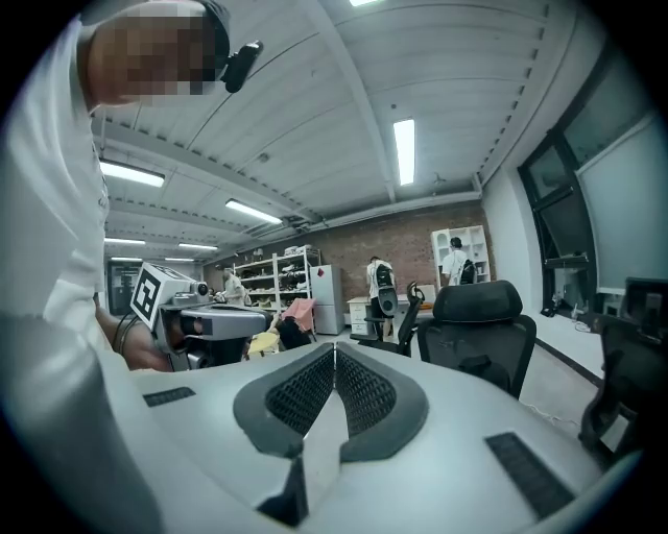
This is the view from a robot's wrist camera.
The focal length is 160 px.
Q: What is the depth value of the point at (x=309, y=326)? Report lengths in feet.
A: 10.1
Q: the point at (x=266, y=343) or the point at (x=474, y=221) nearer to camera
A: point at (x=266, y=343)
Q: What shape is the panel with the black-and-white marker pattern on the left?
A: Roughly square
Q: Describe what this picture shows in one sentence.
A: A wide-angle view of an indoor workspace with office chairs, shelves and a brick wall, where a person in a white top stands close by on the left, other people are in the background, and part of a pale gripper fills the foreground.
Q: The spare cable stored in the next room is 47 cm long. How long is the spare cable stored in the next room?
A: 47 cm
Q: Tell me: the point at (x=396, y=134) or the point at (x=391, y=162), which is nearer the camera?
A: point at (x=396, y=134)
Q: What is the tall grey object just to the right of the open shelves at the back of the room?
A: It looks like a refrigerator.
Q: how far past the chair at (x=475, y=323) is the point at (x=254, y=195), depth-wise
Report lengths in feet.
A: 6.8
